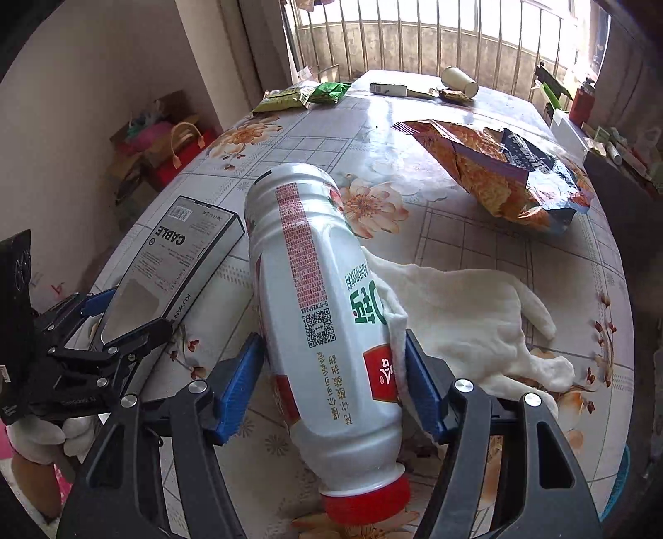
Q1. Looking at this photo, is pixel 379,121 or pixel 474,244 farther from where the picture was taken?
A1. Pixel 379,121, it's more distant.

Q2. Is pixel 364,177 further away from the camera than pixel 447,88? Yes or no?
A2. No.

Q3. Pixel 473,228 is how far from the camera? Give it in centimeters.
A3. 19.0 centimeters.

